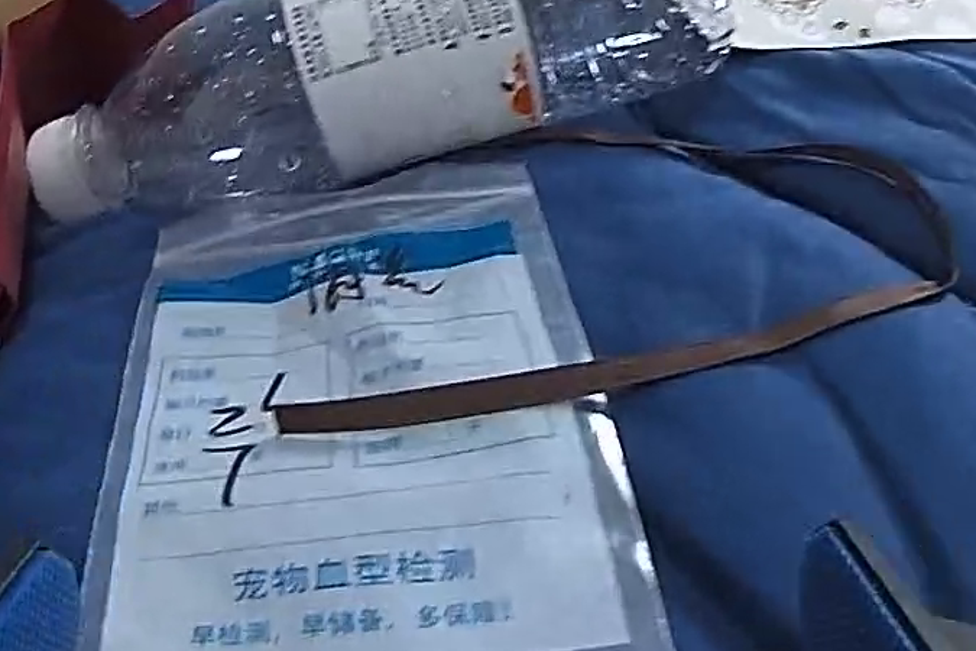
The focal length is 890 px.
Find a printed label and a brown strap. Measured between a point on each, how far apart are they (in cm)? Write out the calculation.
Printed label: at (369, 478), depth: about 16.6 cm
Brown strap: at (745, 345), depth: about 18.1 cm
Gap in the image plane: about 8.2 cm
Depth gap = 18.1 - 16.6 = 1.5 cm
Straight-line distance = sqrt(gap in the image plane^2 + depth gap^2) = sqrt(8.2^2 + 1.5^2) = 8.3 cm
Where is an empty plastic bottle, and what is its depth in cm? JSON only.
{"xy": [417, 55], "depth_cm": 22.1}
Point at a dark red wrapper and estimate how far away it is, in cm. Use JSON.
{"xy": [9, 141], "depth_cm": 22.4}
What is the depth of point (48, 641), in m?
0.10
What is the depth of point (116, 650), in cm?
13.1
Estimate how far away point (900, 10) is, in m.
0.26
